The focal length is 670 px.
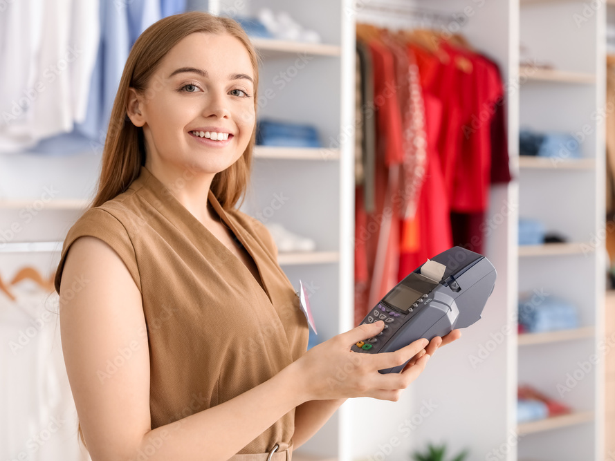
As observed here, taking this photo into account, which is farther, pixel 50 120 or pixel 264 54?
pixel 264 54

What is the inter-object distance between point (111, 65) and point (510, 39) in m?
1.66

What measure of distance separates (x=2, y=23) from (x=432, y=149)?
1.60 metres

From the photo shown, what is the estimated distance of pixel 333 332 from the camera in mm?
2406

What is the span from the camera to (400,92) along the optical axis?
2.62 meters

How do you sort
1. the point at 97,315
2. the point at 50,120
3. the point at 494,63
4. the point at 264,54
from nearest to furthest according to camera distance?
the point at 97,315 → the point at 50,120 → the point at 264,54 → the point at 494,63

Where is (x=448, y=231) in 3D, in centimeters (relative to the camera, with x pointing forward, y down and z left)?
(276, 0, -58)

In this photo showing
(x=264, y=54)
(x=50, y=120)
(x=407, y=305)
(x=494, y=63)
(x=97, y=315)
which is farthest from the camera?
(x=494, y=63)

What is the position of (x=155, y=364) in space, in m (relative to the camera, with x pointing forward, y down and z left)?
(0.93, 0.18, 0.21)

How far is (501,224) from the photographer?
283cm

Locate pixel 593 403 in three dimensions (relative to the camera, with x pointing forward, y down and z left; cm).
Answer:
(311, 80, -133)

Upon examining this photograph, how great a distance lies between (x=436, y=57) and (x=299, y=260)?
3.61ft

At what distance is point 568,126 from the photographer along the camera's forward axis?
3.19m

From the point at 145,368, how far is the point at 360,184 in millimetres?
1779

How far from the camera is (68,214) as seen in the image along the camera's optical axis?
218 cm

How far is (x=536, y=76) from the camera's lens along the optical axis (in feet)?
9.68

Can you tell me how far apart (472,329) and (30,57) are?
2.04 m

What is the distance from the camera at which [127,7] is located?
2.12m

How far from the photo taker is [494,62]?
2.85 m

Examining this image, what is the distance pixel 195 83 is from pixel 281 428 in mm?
547

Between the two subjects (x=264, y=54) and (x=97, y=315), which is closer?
(x=97, y=315)

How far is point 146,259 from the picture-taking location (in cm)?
91

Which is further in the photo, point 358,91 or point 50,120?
point 358,91
